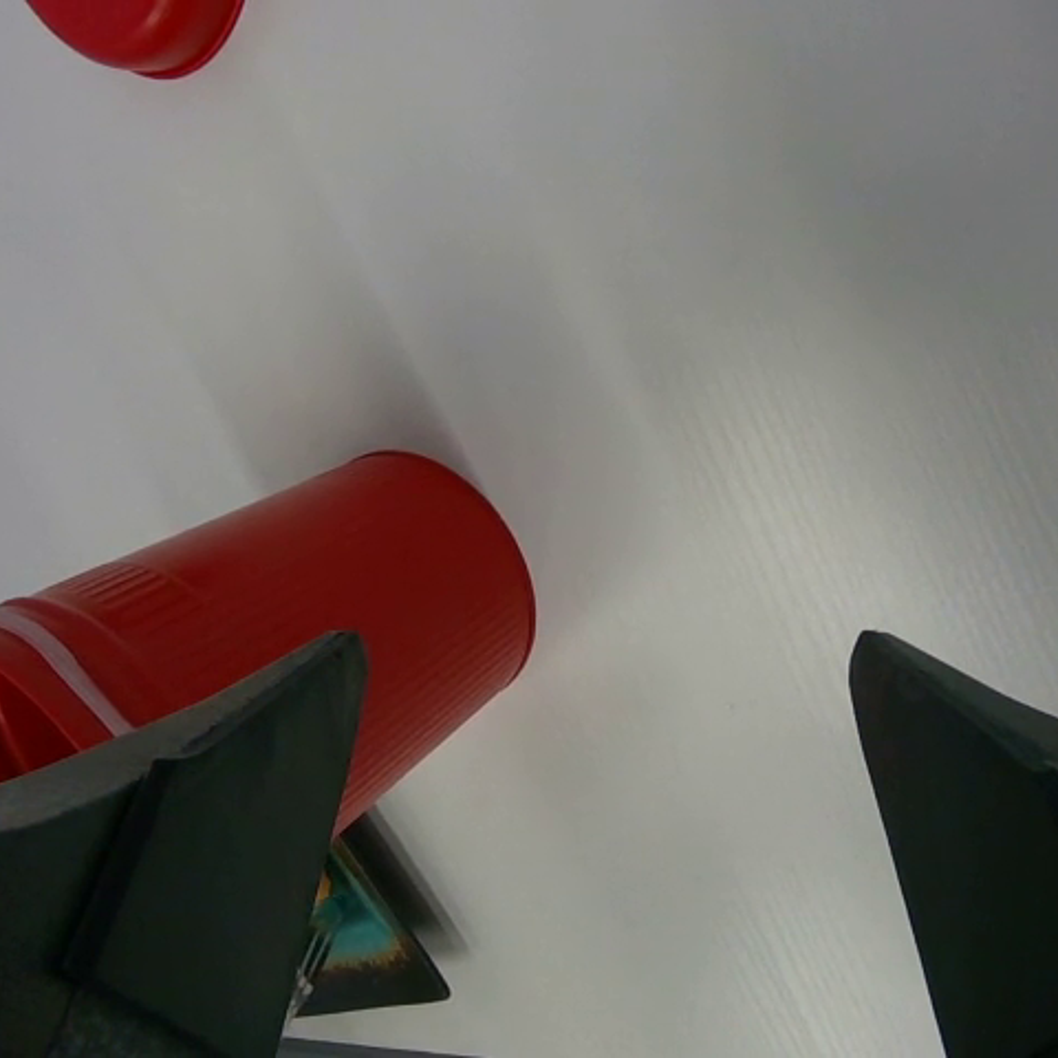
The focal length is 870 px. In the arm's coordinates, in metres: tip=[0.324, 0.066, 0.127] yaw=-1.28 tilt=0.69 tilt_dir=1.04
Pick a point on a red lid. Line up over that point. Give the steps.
Red lid: at (157, 38)
Where the gripper would land: (810, 470)
Gap right in the picture ~ -0.216 m
Gap up in the picture ~ 0.121 m
Picture right, in the arm's axes = (cos(yaw), sin(yaw)) = (cos(-1.28), sin(-1.28)) = (0.287, -0.958)
Picture up, in the arm's axes = (-sin(yaw), cos(yaw)) = (0.958, 0.287)
Move = gap right * picture right + gap up * picture up = -0.216 * (0.287, -0.958) + 0.121 * (0.958, 0.287) = (0.054, 0.242) m
Goal = tip + move = (0.324, 0.066) + (0.054, 0.242) = (0.378, 0.308) m
Length of the move = sqrt(0.054**2 + 0.242**2) = 0.248 m
Lined up already (within 0.02 m)? 0.248 >= 0.02, so no
